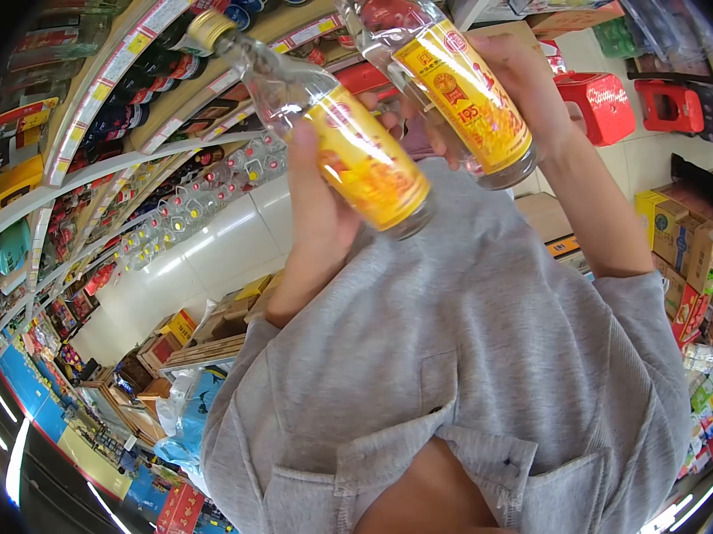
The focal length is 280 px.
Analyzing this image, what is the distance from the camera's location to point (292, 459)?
153 mm

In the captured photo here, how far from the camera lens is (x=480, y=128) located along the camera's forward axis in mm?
151

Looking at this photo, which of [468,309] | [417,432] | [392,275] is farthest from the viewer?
[392,275]

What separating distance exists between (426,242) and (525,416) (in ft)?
0.653

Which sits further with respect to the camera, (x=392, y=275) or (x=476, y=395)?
(x=392, y=275)

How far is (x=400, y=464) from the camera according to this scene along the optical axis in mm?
123

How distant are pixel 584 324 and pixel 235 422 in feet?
0.945

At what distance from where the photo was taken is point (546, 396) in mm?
129

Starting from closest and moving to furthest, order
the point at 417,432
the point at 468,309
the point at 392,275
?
the point at 417,432 → the point at 468,309 → the point at 392,275

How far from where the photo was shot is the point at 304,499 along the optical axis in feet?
0.396

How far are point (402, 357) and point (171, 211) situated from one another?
1.740 metres

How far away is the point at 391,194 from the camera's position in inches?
7.80

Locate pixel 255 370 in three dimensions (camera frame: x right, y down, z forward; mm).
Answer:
(-88, 89, 215)

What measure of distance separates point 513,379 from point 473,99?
0.182 m

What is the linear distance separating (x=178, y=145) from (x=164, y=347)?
6.026ft

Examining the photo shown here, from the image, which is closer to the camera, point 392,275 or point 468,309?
point 468,309

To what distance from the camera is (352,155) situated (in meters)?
0.180

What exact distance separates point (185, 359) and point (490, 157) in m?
1.601

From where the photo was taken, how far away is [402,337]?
0.646ft

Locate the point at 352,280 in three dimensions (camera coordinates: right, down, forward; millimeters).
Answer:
(-4, 12, 256)

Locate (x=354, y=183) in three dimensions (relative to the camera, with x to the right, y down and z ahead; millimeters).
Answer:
(-2, -61, 195)

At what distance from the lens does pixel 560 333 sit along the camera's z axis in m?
0.150
